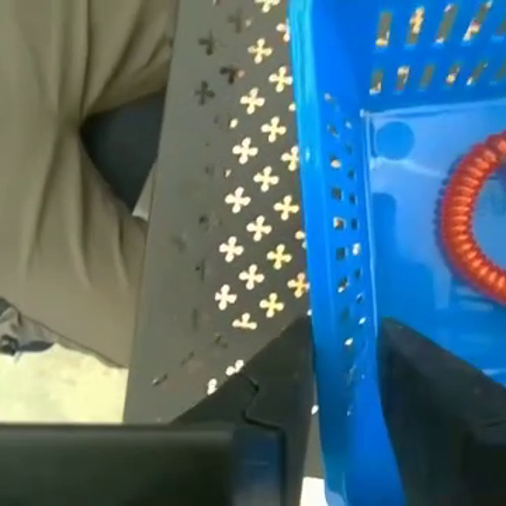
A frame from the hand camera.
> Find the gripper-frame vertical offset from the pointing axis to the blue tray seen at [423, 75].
Up 58 mm.
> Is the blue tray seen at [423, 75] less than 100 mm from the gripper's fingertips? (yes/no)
Yes.
